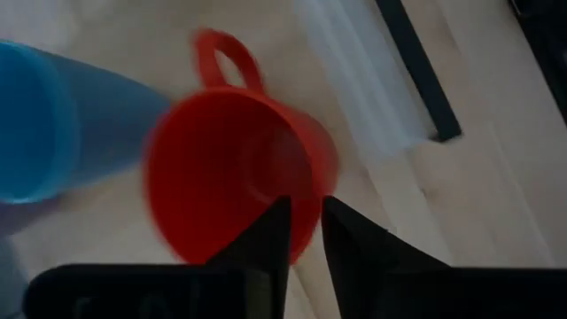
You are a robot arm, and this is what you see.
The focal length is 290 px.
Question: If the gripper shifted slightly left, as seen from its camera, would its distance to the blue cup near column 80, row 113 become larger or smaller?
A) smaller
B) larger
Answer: A

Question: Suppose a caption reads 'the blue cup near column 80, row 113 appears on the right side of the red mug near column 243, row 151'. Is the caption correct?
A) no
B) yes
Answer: A

